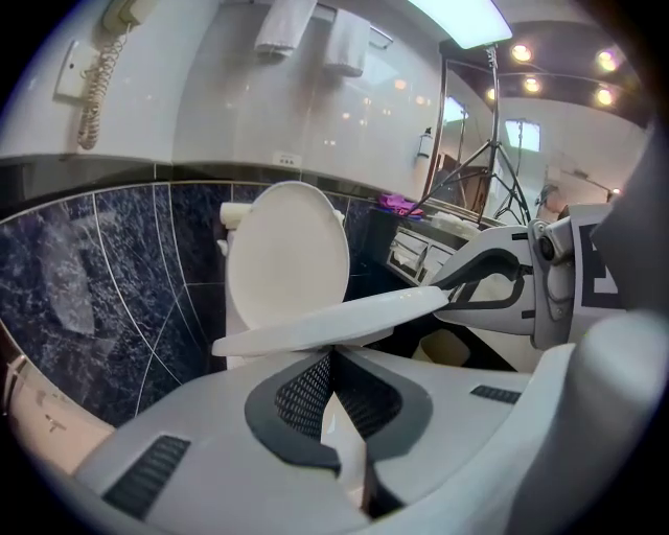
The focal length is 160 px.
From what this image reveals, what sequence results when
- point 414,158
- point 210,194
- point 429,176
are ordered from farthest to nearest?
point 429,176, point 414,158, point 210,194

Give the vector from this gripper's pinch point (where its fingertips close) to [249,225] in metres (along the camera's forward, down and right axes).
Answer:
(0.251, -0.153, -0.212)

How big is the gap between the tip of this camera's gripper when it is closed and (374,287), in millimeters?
933

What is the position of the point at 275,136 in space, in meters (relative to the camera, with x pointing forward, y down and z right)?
(0.437, -0.443, -0.192)

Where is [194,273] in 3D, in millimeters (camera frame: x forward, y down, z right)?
(529, 34, -560)

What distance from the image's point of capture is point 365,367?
7.5 centimetres

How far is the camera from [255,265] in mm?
395

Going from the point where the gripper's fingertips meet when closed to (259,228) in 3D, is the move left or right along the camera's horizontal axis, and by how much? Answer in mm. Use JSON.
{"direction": "left", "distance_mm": 191}

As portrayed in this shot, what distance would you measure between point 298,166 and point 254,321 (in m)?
0.55

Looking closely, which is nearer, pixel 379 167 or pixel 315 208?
pixel 315 208

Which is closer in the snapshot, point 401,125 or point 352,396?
point 352,396

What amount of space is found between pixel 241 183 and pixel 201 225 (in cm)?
21.4

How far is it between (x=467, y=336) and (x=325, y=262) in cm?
79.4

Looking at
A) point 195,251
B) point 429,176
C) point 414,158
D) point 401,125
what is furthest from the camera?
point 429,176

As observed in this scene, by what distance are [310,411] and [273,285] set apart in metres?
0.39

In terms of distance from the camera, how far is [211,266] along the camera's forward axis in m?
0.55

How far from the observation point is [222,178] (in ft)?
1.42

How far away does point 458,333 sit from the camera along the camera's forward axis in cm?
64.6

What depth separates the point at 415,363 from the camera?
0.232ft

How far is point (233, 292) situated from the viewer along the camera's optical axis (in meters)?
0.38

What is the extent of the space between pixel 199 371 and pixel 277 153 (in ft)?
3.16

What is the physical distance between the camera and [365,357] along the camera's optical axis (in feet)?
0.28

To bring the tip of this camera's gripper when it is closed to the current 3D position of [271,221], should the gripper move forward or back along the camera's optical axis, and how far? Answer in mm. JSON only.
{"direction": "forward", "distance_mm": 278}

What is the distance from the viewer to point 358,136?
537 millimetres

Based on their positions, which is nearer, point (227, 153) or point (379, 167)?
point (227, 153)

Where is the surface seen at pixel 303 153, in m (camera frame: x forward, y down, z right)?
(0.501, -0.409, -0.102)

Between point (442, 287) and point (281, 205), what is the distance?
1.286ft
